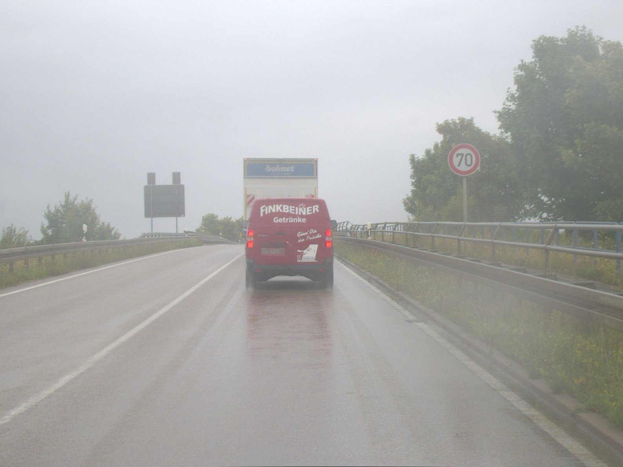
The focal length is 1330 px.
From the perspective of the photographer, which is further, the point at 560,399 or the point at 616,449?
the point at 560,399

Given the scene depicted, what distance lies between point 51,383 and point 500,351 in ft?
14.9

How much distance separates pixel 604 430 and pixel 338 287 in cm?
1783

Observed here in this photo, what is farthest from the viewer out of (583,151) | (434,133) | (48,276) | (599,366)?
(583,151)

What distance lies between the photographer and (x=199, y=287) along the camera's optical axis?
90.8 feet

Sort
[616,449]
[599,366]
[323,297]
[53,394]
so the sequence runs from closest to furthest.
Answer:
[616,449] → [599,366] → [53,394] → [323,297]

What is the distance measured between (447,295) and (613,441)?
39.8 feet

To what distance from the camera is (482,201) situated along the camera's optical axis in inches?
2410

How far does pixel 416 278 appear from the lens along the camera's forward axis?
25572 millimetres

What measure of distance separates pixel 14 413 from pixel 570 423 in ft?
14.3

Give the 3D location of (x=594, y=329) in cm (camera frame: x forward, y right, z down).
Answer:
(1274, 271, 92)

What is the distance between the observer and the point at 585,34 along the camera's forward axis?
43.2 meters

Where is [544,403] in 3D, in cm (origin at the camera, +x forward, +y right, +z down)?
(1167, 204, 148)

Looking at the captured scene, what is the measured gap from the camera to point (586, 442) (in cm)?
1006

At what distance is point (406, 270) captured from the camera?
2873cm

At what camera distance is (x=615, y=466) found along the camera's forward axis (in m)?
8.92

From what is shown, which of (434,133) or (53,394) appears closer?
(53,394)

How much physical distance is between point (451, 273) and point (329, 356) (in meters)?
3.67

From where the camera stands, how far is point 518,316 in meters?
16.0

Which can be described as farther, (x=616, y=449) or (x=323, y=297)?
(x=323, y=297)

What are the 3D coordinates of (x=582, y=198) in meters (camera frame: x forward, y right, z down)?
(42.06, 8.58, -1.09)

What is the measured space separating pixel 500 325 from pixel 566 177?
27.3 m

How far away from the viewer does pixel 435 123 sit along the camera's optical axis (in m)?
25.1
